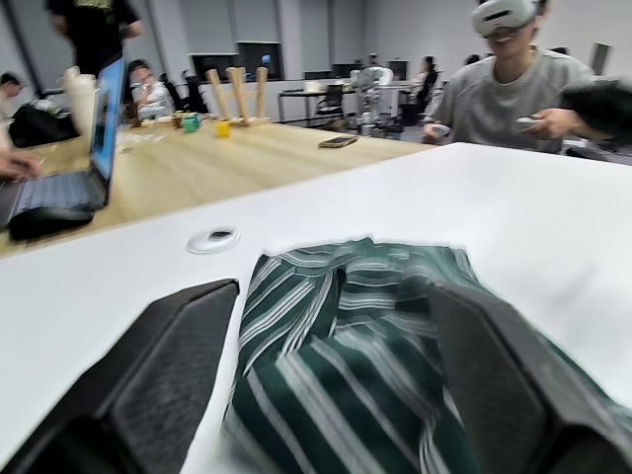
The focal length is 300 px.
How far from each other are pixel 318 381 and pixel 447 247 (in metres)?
0.205

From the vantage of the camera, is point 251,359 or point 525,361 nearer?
point 525,361

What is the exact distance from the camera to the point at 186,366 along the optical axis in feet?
0.224

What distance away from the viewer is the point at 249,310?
8.54 inches

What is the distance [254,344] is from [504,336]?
157 mm

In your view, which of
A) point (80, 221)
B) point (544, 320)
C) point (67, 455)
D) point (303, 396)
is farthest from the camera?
point (80, 221)

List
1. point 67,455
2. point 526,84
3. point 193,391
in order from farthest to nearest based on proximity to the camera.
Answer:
point 526,84 > point 193,391 > point 67,455

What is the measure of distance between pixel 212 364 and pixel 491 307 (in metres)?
0.072

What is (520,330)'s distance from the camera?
6.3 centimetres

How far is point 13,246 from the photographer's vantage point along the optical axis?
0.357 metres

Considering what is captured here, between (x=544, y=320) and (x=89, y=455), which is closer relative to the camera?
(x=89, y=455)

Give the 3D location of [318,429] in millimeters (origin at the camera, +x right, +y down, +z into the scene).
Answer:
(-2, 76, 131)

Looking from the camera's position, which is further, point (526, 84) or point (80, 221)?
point (526, 84)

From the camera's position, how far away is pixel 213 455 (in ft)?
0.451

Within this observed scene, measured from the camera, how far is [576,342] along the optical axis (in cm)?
20.2

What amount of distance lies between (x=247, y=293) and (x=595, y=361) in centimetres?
24.0

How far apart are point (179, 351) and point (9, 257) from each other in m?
0.366

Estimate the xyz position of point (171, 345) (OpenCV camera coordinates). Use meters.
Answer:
(-0.032, 0.019, 0.063)

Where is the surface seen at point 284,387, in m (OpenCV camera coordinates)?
(-0.018, 0.063, 0.142)

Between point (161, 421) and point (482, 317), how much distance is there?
71mm

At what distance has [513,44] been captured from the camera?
2.915 ft

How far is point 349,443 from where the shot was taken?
12.8 centimetres

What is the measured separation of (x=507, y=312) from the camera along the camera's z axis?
0.223ft
